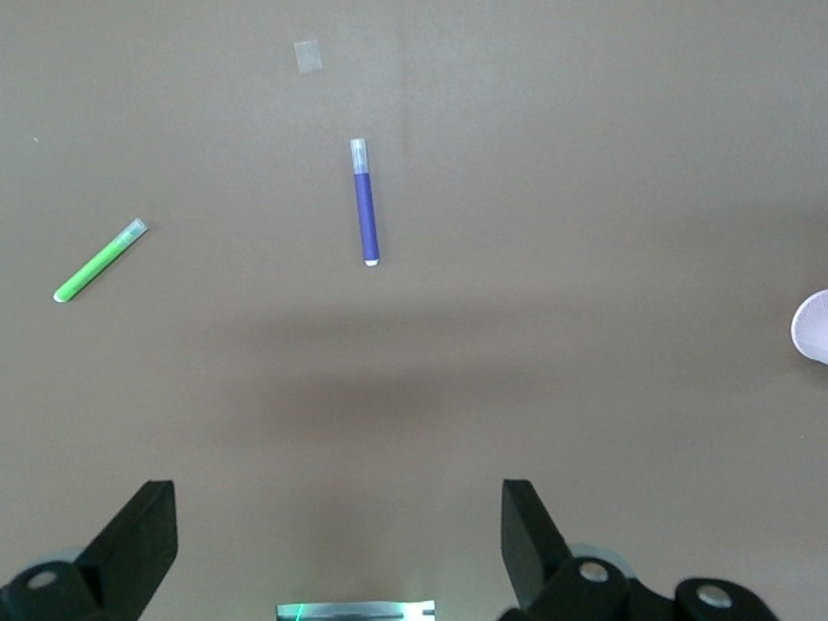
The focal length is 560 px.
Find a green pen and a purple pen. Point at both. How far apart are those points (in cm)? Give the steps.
Green pen: pixel (107, 255), depth ~ 59.8 cm
Purple pen: pixel (359, 148), depth ~ 56.8 cm
Difference in the image plane ~ 29.4 cm
Depth difference = 59.8 - 56.8 = 3.0 cm
Straight-line distance = sqrt(difference in the image plane**2 + depth difference**2) = sqrt(29.4**2 + 3.0**2) = 29.6 cm
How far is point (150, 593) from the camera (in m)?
0.134
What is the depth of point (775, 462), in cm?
62.6
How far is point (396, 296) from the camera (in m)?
0.603
